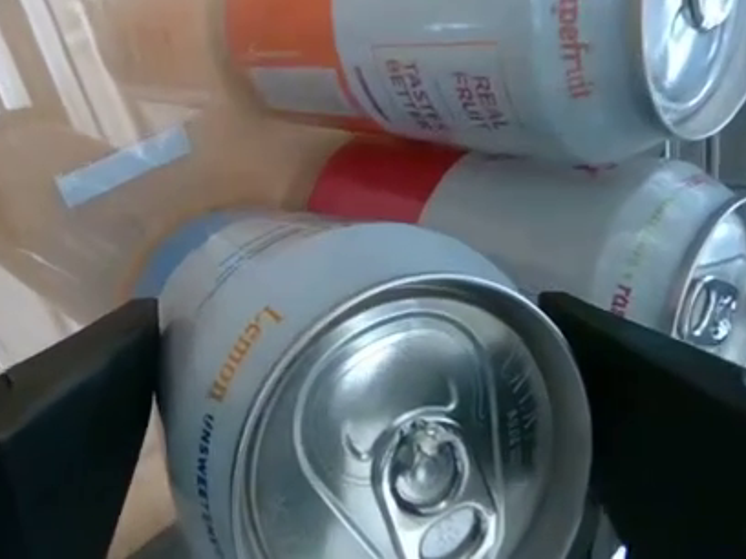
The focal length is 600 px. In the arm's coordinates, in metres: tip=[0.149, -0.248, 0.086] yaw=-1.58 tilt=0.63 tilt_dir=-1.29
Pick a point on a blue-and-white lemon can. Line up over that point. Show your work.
Blue-and-white lemon can: at (388, 395)
Where the gripper would land: (343, 334)
Offset right in the picture ≈ -0.013 m, ignoring height (the point only appears right of the landing spot because of the viewpoint)
Offset up in the picture ≈ 0.002 m
Picture right, in the arm's axes = (cos(yaw), sin(yaw)) = (cos(-1.58), sin(-1.58)) = (-0.009, -1.000)
Picture up, in the arm's axes = (-sin(yaw), cos(yaw)) = (1.000, -0.009)
Move = offset right × picture right + offset up × picture up = -0.013 × (-0.009, -1.000) + 0.002 × (1.000, -0.009) = (0.002, 0.013) m
Goal = tip + move = (0.149, -0.248) + (0.002, 0.013) = (0.151, -0.235) m
Distance to move = √(0.002² + 0.013²) = 0.013 m
Lined up before moving (within 0.02 m)? 0.013 < 0.02, so yes
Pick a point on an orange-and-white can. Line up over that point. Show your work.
Orange-and-white can: at (443, 30)
Where the gripper would land: (343, 334)
Offset right in the picture ≈ 0.031 m
Offset up in the picture ≈ 0.056 m
Picture right, in the arm's axes = (cos(yaw), sin(yaw)) = (cos(-1.58), sin(-1.58)) = (-0.009, -1.000)
Picture up, in the arm's axes = (-sin(yaw), cos(yaw)) = (1.000, -0.009)
Move = offset right × picture right + offset up × picture up = 0.031 × (-0.009, -1.000) + 0.056 × (1.000, -0.009) = (0.056, -0.032) m
Goal = tip + move = (0.149, -0.248) + (0.056, -0.032) = (0.205, -0.280) m
Distance to move = √(0.056² + (-0.032)²) = 0.064 m
Lined up before moving (within 0.02 m)? 0.064 ≥ 0.02, so no
